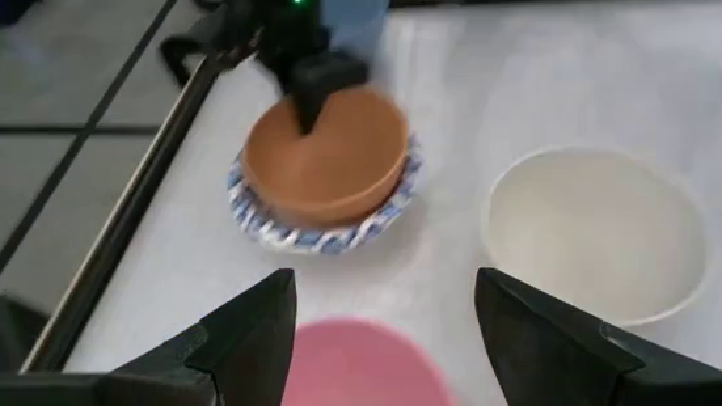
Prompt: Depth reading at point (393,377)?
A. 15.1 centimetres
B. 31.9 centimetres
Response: B. 31.9 centimetres

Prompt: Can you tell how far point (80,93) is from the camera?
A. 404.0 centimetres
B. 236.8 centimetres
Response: B. 236.8 centimetres

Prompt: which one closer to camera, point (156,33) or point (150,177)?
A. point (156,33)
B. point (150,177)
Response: B. point (150,177)

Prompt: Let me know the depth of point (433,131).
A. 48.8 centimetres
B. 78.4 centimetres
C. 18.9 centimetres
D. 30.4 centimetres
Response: A. 48.8 centimetres

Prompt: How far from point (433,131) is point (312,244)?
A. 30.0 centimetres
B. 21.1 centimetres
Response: B. 21.1 centimetres

